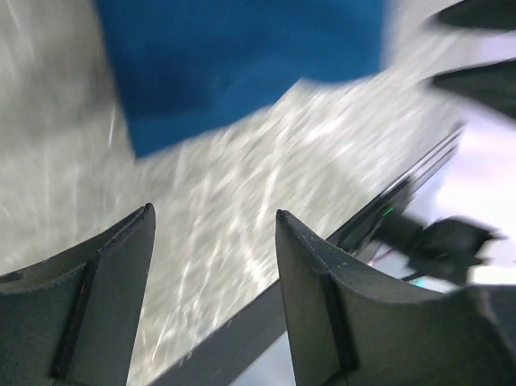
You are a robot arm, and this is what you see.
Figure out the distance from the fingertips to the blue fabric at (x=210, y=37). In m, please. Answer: 0.109
